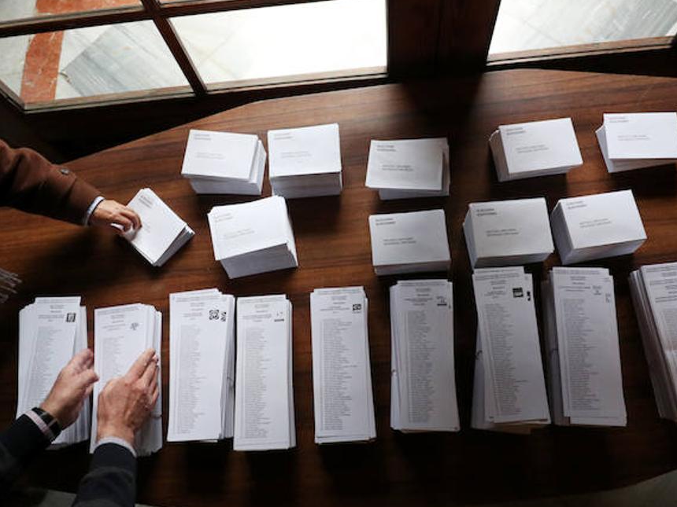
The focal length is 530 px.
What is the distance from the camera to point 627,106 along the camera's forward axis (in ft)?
4.83

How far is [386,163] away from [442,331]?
18.0 inches

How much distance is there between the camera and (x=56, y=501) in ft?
6.42

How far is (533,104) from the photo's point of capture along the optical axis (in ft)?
4.90

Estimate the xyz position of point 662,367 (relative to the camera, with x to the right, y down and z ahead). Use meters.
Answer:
(0.70, 0.25, 1.18)

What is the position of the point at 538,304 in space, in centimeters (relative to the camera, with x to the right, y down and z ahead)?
(48, 13, 129)

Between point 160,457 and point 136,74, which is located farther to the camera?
point 136,74

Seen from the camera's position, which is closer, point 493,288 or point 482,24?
point 493,288

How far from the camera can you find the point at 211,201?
1.45m

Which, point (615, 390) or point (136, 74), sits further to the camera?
point (136, 74)

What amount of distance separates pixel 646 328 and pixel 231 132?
116 centimetres

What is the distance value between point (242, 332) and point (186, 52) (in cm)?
98

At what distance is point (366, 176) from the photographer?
1.40 m

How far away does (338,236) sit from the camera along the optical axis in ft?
4.54

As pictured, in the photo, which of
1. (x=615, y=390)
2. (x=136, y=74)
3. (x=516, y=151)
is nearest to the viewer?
(x=615, y=390)

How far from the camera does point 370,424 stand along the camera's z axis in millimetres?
1158

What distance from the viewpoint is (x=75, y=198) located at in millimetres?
1362

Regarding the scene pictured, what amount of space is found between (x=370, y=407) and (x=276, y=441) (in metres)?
0.22

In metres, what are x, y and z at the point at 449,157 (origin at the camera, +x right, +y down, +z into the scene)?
(0.29, -0.25, 1.46)

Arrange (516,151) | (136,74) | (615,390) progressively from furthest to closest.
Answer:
(136,74) → (516,151) → (615,390)

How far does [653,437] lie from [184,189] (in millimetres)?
1286

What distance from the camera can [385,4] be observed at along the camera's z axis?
4.89ft

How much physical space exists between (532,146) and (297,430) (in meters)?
0.91
